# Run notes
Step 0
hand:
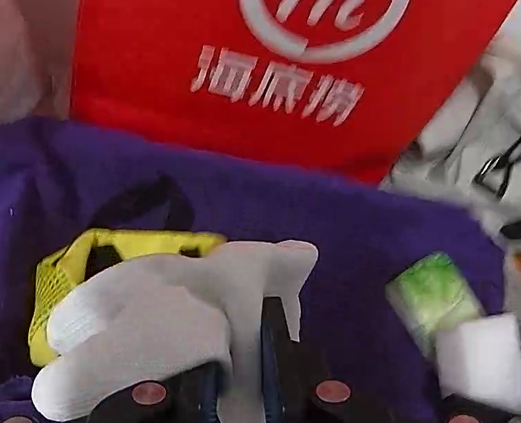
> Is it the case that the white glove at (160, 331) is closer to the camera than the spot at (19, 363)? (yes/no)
yes
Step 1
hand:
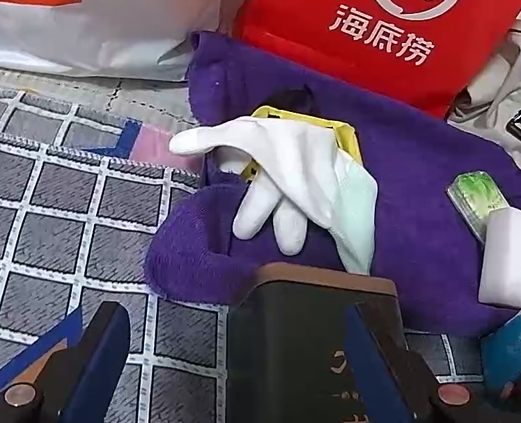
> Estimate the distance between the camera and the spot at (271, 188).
Roughly 24.8 cm.
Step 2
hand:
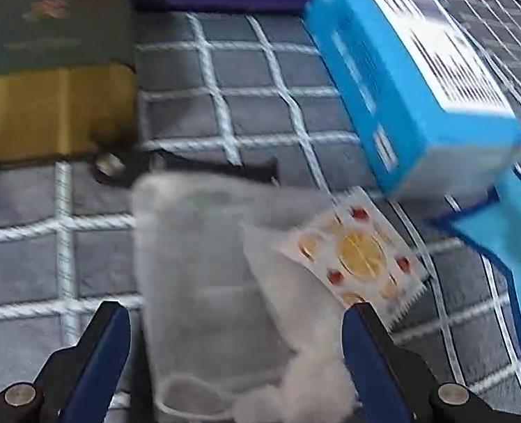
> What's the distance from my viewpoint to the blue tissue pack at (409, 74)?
Around 20.1 cm.
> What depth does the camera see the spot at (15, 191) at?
The camera is 17.6 cm from the spot at (15, 191).
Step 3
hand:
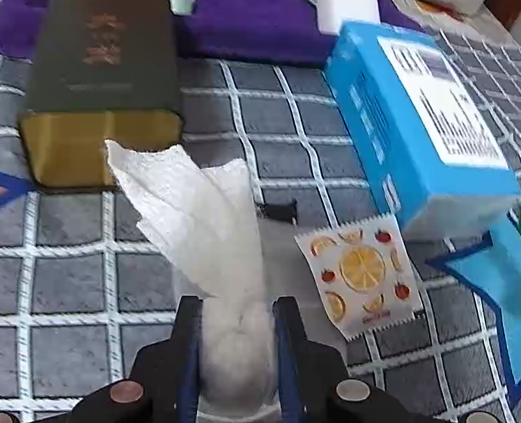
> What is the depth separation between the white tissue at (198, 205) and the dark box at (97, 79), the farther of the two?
The gap is 5.0 cm.
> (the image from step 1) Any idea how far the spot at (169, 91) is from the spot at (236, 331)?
Looks like 20.5 cm.
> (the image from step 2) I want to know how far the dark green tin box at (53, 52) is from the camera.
Maybe 14.4 cm.
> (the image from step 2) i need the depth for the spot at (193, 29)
Depth: 26.0 cm.
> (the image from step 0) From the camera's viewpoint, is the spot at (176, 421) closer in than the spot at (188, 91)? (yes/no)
yes
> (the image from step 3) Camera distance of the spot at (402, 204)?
Looks like 23.8 cm.
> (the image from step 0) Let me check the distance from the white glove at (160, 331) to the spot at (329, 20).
16.8 cm
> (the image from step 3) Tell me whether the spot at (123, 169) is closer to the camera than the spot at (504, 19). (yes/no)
yes
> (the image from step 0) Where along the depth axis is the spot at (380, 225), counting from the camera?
The camera is 30.5 cm from the spot at (380, 225).
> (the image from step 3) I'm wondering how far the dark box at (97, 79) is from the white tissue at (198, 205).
About 9.7 cm.
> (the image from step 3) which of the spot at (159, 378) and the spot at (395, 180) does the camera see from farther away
The spot at (395, 180) is more distant.
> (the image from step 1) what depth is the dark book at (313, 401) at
Its depth is about 16.3 cm.
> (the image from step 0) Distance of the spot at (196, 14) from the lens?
That's 18.8 cm.
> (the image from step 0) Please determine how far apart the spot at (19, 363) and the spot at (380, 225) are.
About 24.9 cm.
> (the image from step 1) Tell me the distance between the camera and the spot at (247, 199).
It's roughly 25.6 cm from the lens.
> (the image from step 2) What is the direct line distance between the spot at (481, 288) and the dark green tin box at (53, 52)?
Around 23.9 cm, point to point.
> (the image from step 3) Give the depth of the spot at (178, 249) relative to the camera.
The depth is 12.7 cm.
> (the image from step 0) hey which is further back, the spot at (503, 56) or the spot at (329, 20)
It's the spot at (503, 56).
